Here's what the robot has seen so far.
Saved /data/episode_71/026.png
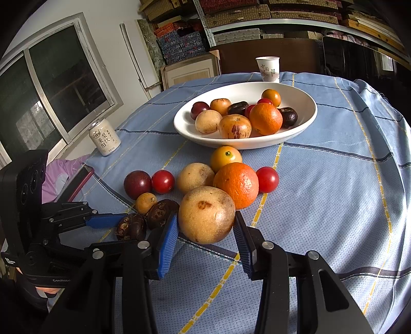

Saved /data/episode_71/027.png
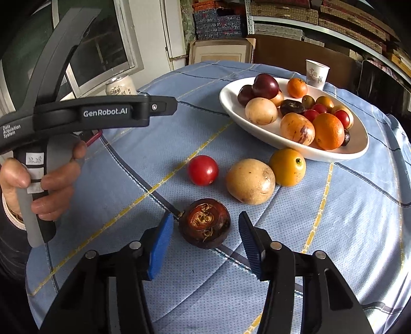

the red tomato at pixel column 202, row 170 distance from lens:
0.145 m
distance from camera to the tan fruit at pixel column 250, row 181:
0.125 m
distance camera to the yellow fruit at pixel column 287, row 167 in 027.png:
0.125 m
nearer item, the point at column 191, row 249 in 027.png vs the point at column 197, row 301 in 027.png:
the point at column 197, row 301 in 027.png
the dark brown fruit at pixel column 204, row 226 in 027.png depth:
0.113 m
